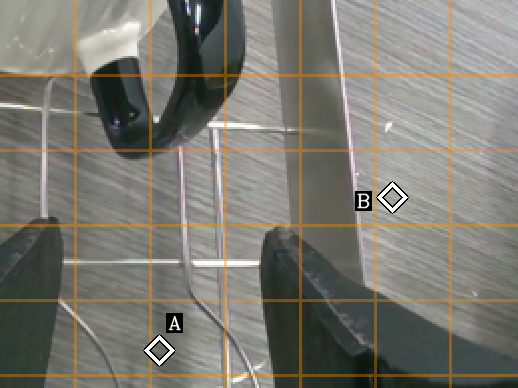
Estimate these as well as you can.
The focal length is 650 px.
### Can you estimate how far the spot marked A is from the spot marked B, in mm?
approx. 114 millimeters

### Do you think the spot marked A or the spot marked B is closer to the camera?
the spot marked A

